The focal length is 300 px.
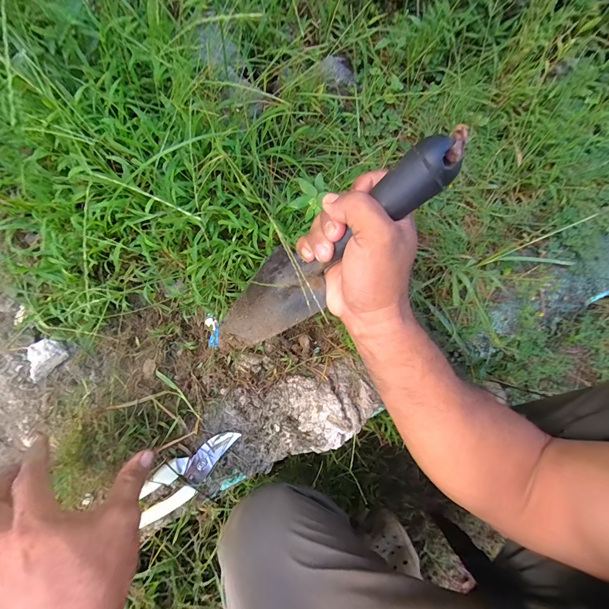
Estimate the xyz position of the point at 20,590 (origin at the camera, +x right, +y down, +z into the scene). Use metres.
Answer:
(-0.176, 0.176, 0.184)

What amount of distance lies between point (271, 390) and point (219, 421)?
6.8 cm

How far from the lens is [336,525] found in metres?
0.344

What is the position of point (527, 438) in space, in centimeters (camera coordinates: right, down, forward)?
(19.2, 11.6, 25.7)

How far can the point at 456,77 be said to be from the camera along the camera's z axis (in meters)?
0.419

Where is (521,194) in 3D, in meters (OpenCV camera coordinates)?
(0.303, -0.153, 0.415)

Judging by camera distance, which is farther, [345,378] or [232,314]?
[345,378]

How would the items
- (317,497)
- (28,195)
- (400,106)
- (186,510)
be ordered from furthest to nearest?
(400,106)
(317,497)
(186,510)
(28,195)

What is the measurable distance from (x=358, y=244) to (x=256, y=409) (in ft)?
0.782

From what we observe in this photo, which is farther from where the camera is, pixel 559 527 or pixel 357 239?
pixel 559 527

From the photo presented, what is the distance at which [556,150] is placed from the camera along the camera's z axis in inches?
15.08

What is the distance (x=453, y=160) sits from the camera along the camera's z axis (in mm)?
184

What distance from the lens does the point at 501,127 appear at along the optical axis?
0.422m

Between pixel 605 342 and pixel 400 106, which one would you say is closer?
pixel 400 106

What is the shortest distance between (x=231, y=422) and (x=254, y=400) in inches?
1.39

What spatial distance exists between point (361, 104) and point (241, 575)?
0.569 meters

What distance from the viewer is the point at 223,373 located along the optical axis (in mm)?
350

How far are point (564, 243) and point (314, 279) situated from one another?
0.382m

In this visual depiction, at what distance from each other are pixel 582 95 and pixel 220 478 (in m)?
0.696

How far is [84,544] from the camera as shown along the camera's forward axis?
20.0 centimetres

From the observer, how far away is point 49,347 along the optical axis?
1.101 ft

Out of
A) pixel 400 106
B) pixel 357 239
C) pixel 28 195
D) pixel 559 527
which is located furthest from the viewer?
pixel 400 106

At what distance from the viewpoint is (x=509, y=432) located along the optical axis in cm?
25.2
